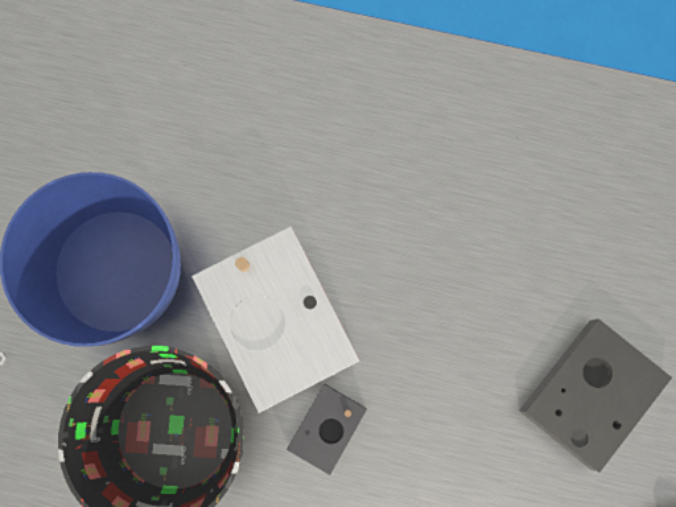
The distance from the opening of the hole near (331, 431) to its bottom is 0.038 metres.
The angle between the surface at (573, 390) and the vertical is 90°.
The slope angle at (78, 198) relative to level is 80°.
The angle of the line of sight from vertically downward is 8°.
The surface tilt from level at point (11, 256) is 85°.
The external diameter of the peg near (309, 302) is 0.013 metres.
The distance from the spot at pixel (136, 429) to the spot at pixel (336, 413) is 0.213 metres.
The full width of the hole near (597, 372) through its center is 0.030 metres.
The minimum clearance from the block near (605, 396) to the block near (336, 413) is 0.160 metres.
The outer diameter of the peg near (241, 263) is 0.012 metres.
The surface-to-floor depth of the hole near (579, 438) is 0.006 metres.
